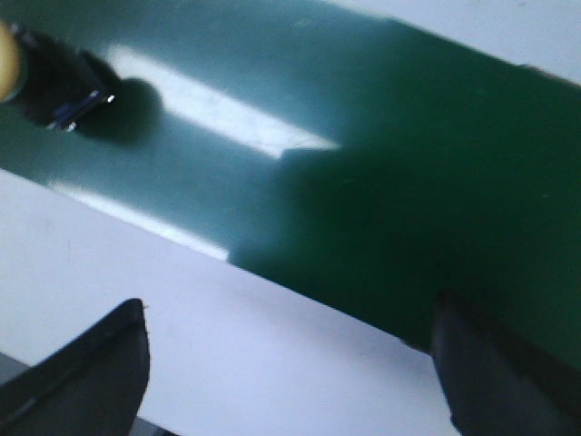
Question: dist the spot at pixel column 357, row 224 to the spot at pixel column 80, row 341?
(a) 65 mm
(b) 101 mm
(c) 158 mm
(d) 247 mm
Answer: c

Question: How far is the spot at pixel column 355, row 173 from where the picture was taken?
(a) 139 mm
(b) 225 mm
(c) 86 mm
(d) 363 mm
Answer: b

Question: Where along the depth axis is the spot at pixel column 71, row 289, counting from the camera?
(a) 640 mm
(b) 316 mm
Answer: b

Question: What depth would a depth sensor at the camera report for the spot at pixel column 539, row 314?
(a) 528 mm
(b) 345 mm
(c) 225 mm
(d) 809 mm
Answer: c

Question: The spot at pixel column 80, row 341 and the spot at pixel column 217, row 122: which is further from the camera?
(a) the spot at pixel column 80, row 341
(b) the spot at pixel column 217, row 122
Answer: b

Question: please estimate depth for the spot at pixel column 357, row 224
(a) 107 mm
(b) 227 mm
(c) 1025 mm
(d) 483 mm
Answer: b

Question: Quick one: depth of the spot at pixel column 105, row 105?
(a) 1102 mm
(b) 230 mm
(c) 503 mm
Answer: b

